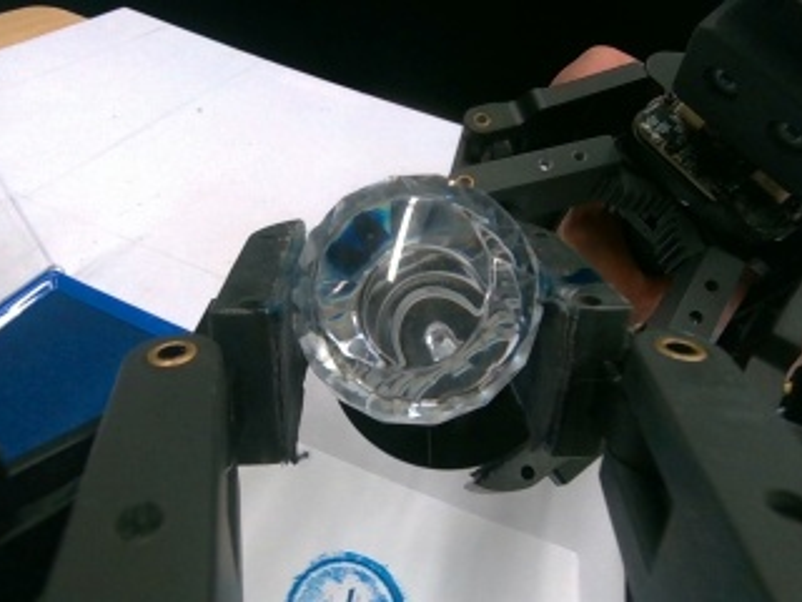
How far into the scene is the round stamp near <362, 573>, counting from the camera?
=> Its depth is about 19.5 cm.
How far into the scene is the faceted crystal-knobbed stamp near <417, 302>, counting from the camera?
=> Its depth is about 8.3 cm.
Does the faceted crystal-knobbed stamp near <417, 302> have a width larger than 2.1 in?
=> nope
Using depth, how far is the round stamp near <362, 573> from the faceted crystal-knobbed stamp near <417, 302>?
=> I get 14.9 cm.
